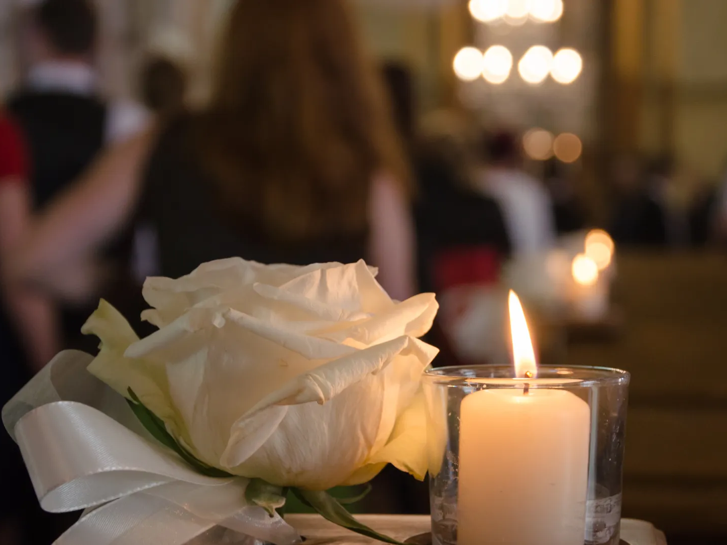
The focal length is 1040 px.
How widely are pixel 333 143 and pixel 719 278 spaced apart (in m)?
3.23

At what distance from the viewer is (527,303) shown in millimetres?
2888

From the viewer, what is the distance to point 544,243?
18.3ft

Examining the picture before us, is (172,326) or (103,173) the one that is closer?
(172,326)

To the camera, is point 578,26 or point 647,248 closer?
point 647,248

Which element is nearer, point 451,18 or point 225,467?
point 225,467

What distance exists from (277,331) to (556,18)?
13.7 m

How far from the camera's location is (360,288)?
43 cm

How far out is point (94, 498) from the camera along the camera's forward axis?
1.39 ft

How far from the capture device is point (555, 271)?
296 centimetres

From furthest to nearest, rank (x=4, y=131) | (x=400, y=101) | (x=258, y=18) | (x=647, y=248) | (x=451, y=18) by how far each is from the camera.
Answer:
(x=451, y=18)
(x=647, y=248)
(x=400, y=101)
(x=4, y=131)
(x=258, y=18)

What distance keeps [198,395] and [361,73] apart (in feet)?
4.05

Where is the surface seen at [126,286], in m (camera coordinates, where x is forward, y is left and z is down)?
(1.58, 0.36, 0.02)

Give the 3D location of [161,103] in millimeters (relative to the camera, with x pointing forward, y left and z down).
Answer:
(2852, 555, -465)

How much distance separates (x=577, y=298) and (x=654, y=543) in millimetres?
2533

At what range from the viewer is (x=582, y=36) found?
1569 cm

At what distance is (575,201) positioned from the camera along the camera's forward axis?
11069 millimetres

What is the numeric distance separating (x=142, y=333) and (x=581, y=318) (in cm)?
220

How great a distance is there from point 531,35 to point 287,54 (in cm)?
1330

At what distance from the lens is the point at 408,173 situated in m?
1.75

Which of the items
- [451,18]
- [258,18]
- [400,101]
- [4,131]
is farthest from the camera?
[451,18]

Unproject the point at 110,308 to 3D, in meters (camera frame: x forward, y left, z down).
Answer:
(0.45, 0.11, 0.02)

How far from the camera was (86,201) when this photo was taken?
157 cm
